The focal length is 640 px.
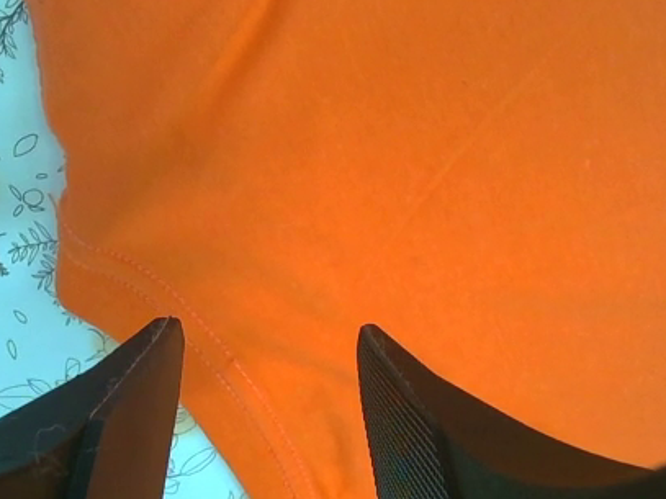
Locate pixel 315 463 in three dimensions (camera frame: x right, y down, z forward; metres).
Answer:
(-0.008, 0.096, 0.287)

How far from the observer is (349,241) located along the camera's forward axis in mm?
248

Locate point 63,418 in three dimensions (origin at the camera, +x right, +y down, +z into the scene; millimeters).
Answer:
(-37, 23, 84)

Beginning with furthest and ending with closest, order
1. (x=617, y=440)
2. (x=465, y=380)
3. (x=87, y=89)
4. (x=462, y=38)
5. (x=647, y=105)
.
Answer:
(x=617, y=440), (x=465, y=380), (x=647, y=105), (x=462, y=38), (x=87, y=89)

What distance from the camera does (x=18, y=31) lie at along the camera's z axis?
0.645 ft

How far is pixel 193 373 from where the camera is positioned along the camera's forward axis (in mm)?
258

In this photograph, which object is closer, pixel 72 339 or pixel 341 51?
pixel 341 51

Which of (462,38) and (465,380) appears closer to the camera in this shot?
(462,38)

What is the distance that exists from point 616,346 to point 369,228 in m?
0.13

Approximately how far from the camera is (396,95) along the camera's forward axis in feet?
0.76

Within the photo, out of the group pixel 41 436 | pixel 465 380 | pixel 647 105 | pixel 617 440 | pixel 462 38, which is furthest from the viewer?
pixel 617 440

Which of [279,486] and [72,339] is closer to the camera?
[72,339]

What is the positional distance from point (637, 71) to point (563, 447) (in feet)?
0.67

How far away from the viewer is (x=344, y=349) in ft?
0.88

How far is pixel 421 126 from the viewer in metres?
0.24

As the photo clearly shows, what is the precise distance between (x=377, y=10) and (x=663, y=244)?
15.6 cm

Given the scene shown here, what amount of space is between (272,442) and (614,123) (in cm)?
18.8

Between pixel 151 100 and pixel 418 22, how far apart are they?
3.70 inches

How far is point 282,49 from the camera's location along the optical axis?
21.5cm

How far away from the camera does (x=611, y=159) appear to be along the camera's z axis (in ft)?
0.84

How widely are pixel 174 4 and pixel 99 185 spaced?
0.07 m

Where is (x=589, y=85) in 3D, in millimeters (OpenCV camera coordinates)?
(93, -60, 243)

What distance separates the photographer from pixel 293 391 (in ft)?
0.89
